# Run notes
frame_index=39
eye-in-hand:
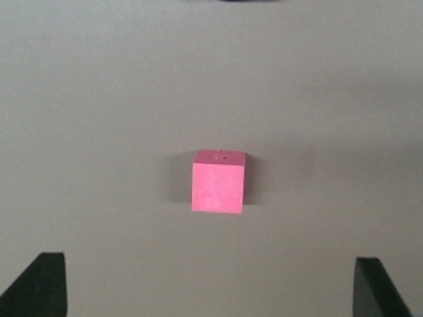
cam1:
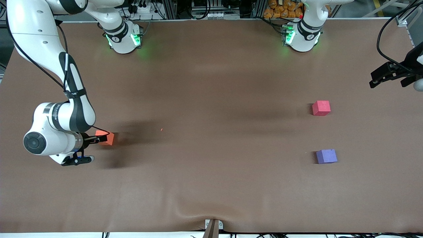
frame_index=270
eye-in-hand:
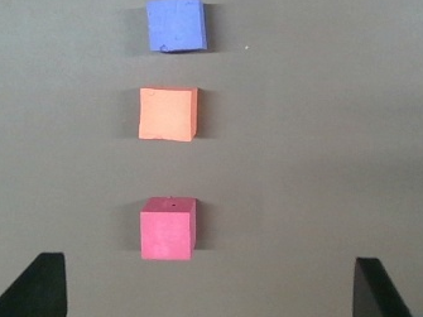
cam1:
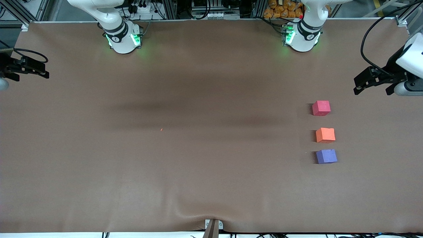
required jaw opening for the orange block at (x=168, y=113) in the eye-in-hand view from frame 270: 6.7 cm
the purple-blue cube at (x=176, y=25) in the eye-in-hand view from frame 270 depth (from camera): 56.1 cm
